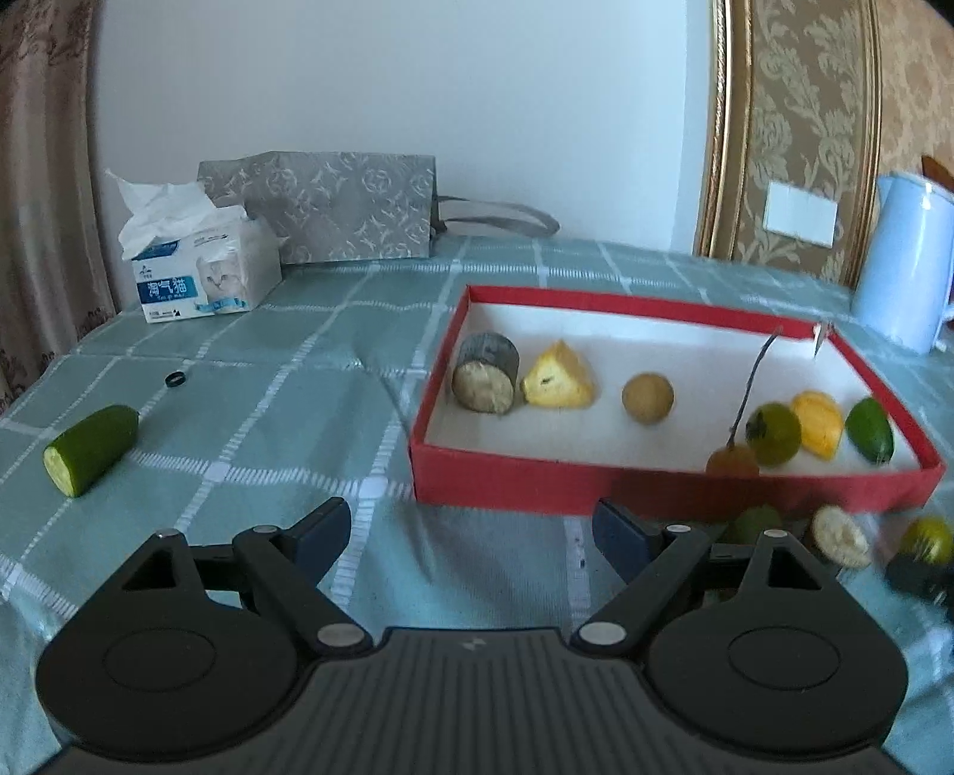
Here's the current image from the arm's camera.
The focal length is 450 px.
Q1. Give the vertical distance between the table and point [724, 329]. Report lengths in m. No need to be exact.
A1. Its height is 0.02 meters.

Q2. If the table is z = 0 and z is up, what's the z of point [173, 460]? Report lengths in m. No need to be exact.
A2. Its height is 0.00 meters.

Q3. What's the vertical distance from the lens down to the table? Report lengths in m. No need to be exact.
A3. The camera is at 0.15 meters.

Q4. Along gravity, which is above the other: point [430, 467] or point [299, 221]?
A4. Point [299, 221] is higher.

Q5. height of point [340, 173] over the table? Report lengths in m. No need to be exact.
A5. It's 0.11 meters up.

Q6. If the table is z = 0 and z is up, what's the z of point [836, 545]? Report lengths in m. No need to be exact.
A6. It's 0.03 meters up.

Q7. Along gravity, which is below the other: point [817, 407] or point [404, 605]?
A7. It's point [404, 605].

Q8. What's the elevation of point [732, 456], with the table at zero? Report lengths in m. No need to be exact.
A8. It's 0.02 meters up.

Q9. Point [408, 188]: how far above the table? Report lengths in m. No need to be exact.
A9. Its height is 0.08 meters.

